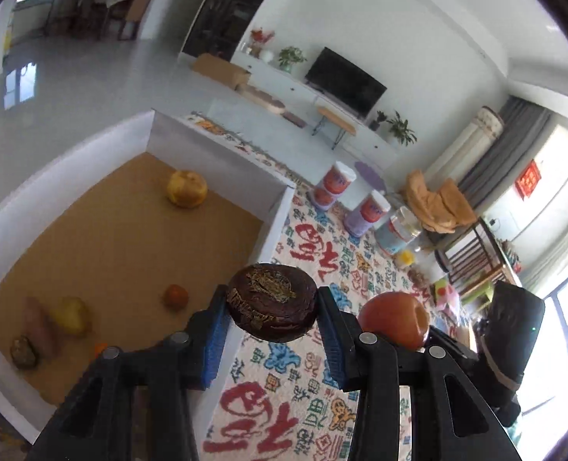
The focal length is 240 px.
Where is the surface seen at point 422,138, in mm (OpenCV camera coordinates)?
(1737, -1138, 2481)

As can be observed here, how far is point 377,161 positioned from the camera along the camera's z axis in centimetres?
270.4

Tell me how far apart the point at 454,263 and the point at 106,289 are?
273.9 centimetres

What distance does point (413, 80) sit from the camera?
83.44 inches

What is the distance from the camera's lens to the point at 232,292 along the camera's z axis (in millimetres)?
104

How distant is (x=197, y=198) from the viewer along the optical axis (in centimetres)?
37.1

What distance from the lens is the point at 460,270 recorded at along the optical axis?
6.306 feet

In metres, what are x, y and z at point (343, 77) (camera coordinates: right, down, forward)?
(0.714, -1.784, 2.326)

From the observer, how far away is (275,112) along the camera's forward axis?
2.38 meters

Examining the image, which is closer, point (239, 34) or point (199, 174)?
point (199, 174)

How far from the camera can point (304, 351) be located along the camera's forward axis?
33.9 centimetres

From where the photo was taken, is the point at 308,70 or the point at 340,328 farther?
the point at 308,70

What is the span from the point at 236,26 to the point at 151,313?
3198 mm

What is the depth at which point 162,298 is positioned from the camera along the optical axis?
27.5cm

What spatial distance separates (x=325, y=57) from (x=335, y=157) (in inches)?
49.13

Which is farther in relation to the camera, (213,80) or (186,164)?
(213,80)

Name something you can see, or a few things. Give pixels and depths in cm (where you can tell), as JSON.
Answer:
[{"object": "yellow pear-like fruit", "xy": [71, 315]}, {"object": "dark brown wrinkled fruit", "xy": [271, 302], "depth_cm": 10.1}, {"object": "sweet potato", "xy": [38, 329]}, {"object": "large yellow fruit", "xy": [187, 188], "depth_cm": 35.3}, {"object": "white box", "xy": [275, 215], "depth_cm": 34.9}]

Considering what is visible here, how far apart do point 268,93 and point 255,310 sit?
2957 mm
